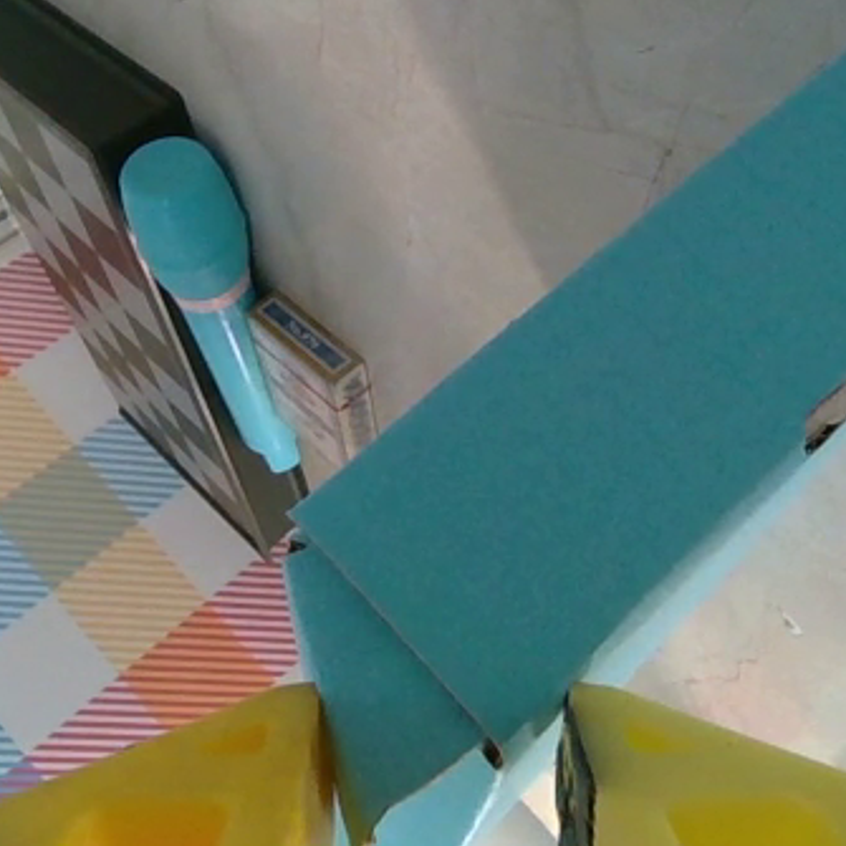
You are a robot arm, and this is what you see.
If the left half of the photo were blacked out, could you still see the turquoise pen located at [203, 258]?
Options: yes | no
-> no
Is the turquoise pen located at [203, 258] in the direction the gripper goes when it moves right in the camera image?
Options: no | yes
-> no
